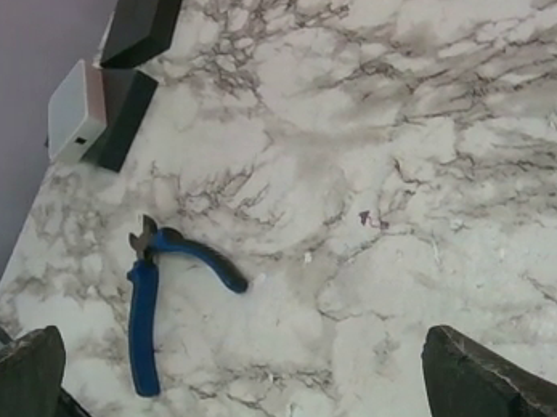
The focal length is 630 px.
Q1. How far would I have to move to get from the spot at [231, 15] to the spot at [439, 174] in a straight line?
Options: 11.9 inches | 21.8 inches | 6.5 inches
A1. 11.9 inches

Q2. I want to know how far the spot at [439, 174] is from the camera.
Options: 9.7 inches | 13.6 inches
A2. 13.6 inches

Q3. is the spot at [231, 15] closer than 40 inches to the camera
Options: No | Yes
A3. Yes

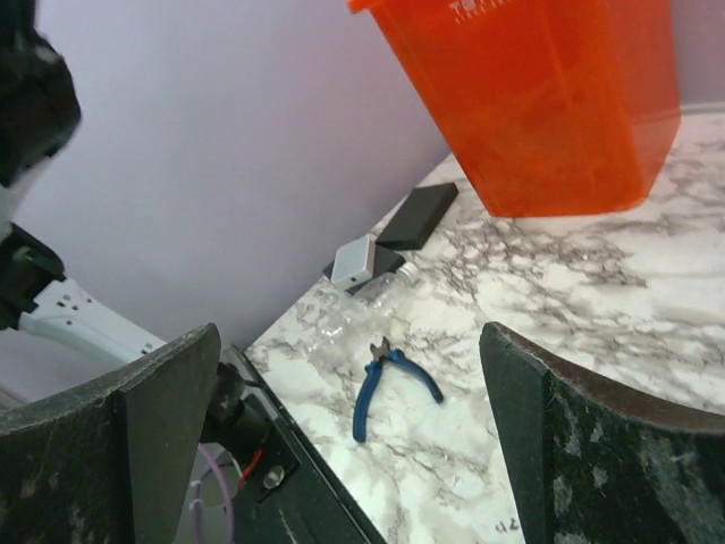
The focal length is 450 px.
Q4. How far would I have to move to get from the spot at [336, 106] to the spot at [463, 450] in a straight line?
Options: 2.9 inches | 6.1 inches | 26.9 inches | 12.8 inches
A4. 26.9 inches

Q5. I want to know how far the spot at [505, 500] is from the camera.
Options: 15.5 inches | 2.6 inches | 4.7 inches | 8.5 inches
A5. 15.5 inches

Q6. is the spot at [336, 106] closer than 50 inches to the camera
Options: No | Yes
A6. Yes

